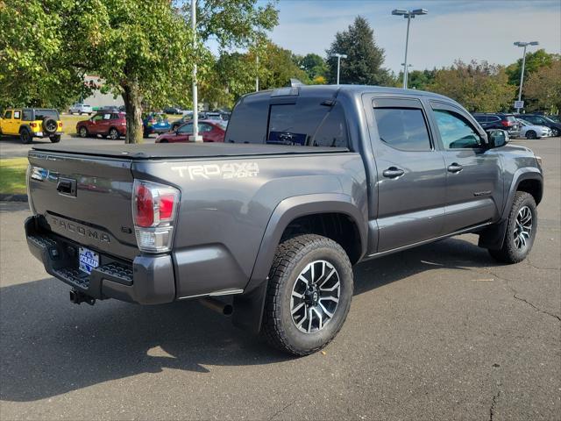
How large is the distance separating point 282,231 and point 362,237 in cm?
85

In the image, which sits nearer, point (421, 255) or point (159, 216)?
point (159, 216)

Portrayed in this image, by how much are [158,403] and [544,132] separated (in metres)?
37.0

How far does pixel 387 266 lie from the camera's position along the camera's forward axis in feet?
18.6

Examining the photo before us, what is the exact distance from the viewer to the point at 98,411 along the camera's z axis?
2.87 metres

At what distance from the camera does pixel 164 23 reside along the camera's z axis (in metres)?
8.91

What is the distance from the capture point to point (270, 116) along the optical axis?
4.59 meters

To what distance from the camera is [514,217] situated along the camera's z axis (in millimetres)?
5480

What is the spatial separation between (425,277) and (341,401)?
2.63m

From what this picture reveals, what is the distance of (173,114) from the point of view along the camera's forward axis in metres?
60.8

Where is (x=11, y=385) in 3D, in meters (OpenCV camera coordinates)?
(-1.73, 1.12, 3.15)

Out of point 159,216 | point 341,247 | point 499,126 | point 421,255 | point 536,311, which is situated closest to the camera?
point 159,216

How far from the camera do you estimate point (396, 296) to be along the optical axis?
4.70m

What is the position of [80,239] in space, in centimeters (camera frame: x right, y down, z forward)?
(-136, 20, 333)

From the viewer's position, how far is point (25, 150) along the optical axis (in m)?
22.2

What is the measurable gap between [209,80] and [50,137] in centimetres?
1476

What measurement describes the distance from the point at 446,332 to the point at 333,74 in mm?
65887

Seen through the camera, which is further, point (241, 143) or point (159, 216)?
point (241, 143)

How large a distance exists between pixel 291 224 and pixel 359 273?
2.12m

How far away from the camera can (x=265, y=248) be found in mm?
3111

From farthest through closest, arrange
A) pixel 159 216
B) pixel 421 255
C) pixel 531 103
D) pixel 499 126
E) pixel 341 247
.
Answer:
pixel 531 103 → pixel 499 126 → pixel 421 255 → pixel 341 247 → pixel 159 216

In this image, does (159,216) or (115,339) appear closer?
(159,216)

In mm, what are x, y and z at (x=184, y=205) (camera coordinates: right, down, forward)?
(-539, -27, 2752)
